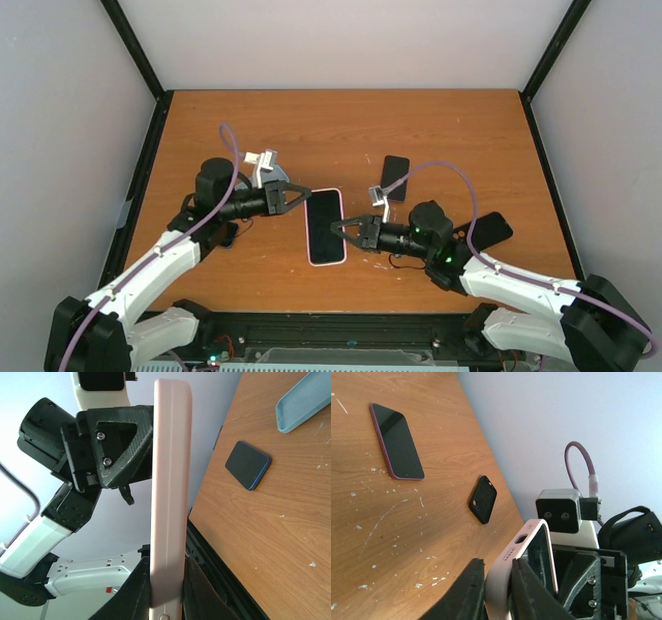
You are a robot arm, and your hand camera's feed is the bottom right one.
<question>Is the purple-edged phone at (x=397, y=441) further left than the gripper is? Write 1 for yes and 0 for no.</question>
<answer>1</answer>
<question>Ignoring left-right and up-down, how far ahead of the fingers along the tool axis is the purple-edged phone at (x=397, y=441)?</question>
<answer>30.0 cm</answer>
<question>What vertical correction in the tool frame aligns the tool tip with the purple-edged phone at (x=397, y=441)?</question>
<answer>Up by 0.9 cm</answer>
